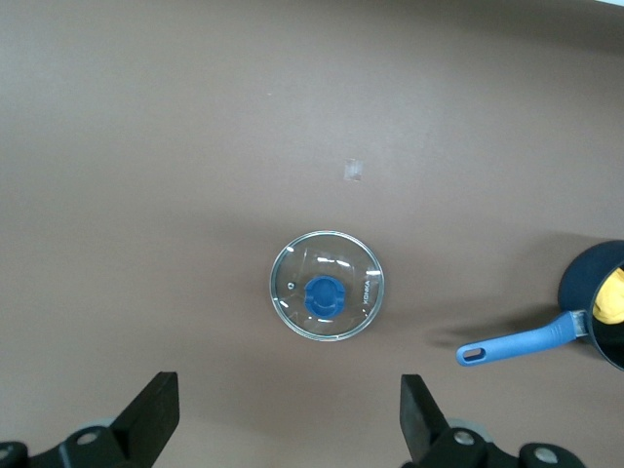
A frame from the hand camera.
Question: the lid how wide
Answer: 6.7 in

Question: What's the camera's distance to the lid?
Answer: 20.2 in

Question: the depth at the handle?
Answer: 18.4 in

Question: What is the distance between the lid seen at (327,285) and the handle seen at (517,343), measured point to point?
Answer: 9.8 in

